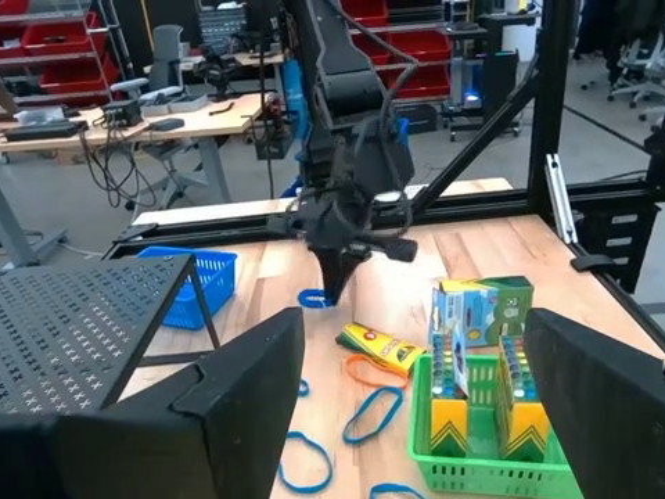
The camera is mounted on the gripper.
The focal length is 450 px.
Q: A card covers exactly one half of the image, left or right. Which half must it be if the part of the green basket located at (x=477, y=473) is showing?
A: left
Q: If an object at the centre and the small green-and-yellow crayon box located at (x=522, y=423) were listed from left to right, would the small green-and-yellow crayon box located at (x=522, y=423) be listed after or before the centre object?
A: after
